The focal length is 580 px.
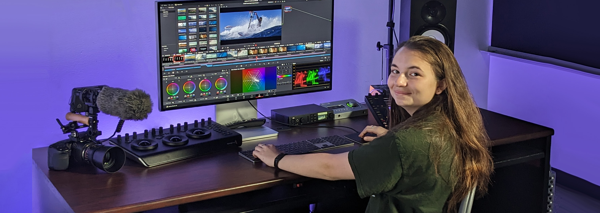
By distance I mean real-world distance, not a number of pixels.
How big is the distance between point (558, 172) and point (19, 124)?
2923mm

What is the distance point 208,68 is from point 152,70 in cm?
60

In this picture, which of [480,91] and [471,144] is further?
[480,91]

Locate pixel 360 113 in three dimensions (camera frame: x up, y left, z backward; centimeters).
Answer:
(-3, -26, -250)

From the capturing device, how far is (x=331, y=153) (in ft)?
6.03

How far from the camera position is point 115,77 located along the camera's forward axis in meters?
2.50

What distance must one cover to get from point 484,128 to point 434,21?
102cm

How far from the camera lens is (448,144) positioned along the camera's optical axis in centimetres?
155

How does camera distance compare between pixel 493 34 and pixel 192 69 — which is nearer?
pixel 192 69

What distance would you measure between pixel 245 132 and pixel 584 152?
7.01ft

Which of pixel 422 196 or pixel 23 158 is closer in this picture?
pixel 422 196

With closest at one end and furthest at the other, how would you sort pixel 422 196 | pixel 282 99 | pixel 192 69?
pixel 422 196 → pixel 192 69 → pixel 282 99

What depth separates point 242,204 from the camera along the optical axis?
1.77 meters

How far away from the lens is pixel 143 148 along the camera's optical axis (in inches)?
72.8

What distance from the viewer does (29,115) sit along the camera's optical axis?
7.74 ft

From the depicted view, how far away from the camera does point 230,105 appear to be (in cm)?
226

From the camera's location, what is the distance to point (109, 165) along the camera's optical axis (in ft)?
5.68

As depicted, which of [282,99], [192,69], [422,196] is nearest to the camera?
[422,196]

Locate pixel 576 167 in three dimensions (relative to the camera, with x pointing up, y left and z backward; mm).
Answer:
(-350, -1593, -3359)

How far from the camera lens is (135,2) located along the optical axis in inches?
97.3

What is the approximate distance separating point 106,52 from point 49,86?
264 millimetres

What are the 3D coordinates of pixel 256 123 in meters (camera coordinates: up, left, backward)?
(-0.07, 0.17, -2.26)

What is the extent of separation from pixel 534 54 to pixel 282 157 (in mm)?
2301
